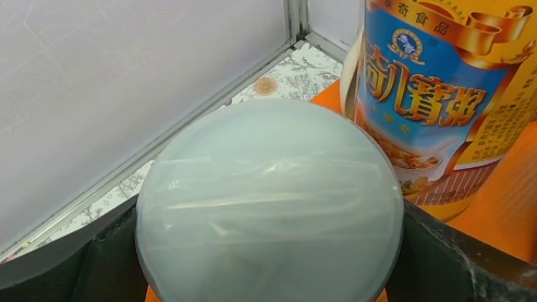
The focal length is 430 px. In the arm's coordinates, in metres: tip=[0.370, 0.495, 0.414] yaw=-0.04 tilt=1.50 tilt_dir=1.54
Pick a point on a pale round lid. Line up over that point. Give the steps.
Pale round lid: pixel (271, 204)
Spot straight below the gripper: (267, 197)
Gap right in the image ≈ 0.004 m
Gap up in the image ≈ -0.020 m
Image right, in the arm's axes = (cos(yaw), sin(yaw)) = (cos(-0.04), sin(-0.04)) = (0.999, -0.040)
Image up, in the arm's axes = (-sin(yaw), cos(yaw)) = (0.040, 0.999)
Move = gap right × image right + gap up × image up = 0.004 × (0.999, -0.040) + (-0.020) × (0.040, 0.999) = (0.003, -0.020) m
Target = tip + move = (0.370, 0.495) + (0.003, -0.020) = (0.373, 0.475) m
Distance to move = √(0.003² + (-0.020)²) = 0.02022 m
Already lined up (within 0.02 m)? 0.02022 ≥ 0.02, so no
